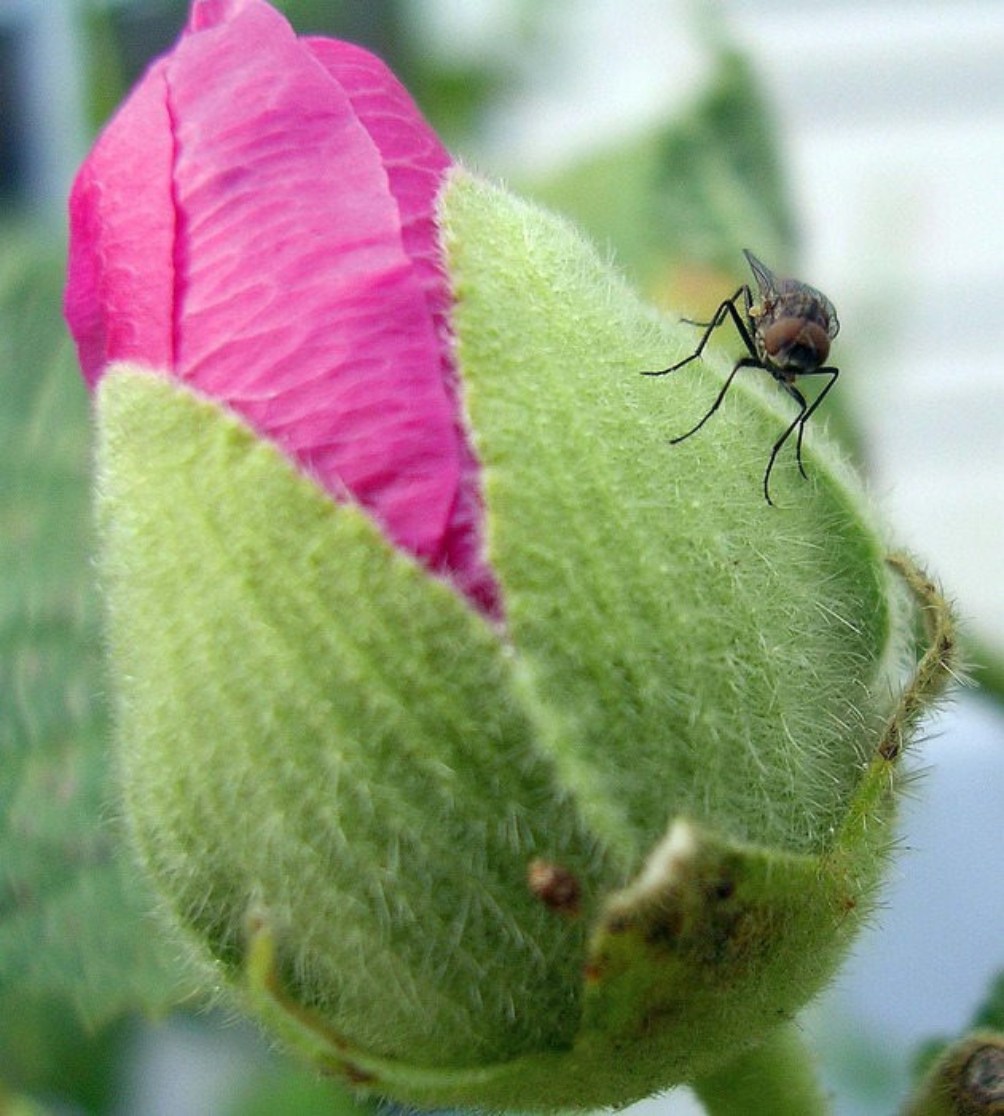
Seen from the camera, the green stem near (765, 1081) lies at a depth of 5.7 centimeters.
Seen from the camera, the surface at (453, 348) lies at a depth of 5.1 centimeters.
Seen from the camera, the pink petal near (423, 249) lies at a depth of 5.2 centimeters.
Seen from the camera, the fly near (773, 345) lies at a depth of 5.9 centimeters.
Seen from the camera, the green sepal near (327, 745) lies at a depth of 4.9 centimeters.
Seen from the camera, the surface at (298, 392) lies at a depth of 5.0 centimeters.
